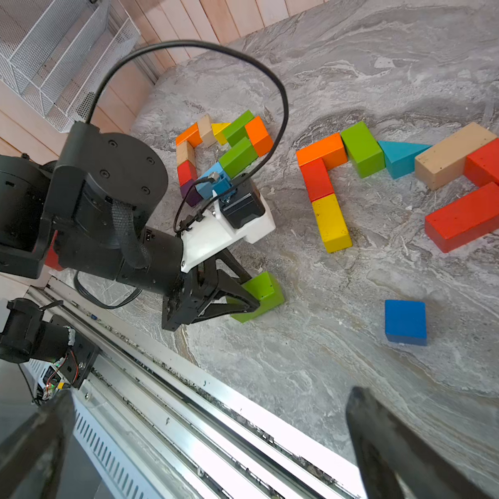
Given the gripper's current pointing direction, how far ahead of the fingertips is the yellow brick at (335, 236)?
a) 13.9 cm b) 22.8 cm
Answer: b
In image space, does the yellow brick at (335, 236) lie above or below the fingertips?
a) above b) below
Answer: a
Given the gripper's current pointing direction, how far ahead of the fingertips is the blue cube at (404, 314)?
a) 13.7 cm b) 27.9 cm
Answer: a
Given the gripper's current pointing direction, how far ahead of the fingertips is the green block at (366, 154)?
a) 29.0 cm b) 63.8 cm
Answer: a
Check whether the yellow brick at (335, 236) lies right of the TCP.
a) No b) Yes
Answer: b
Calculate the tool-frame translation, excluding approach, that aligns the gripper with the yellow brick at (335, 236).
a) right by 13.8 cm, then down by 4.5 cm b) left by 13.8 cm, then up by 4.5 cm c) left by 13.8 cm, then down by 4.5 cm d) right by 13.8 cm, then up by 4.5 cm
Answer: a
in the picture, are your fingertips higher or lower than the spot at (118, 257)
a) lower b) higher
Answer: a
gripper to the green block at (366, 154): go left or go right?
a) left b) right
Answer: b
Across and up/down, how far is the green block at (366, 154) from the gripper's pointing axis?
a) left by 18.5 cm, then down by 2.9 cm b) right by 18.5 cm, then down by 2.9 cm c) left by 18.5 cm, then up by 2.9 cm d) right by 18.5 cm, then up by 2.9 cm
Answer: d
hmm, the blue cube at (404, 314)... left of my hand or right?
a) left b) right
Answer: b
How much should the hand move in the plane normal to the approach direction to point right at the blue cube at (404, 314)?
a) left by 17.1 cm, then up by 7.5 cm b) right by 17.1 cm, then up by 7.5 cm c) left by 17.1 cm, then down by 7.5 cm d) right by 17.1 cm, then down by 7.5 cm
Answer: d
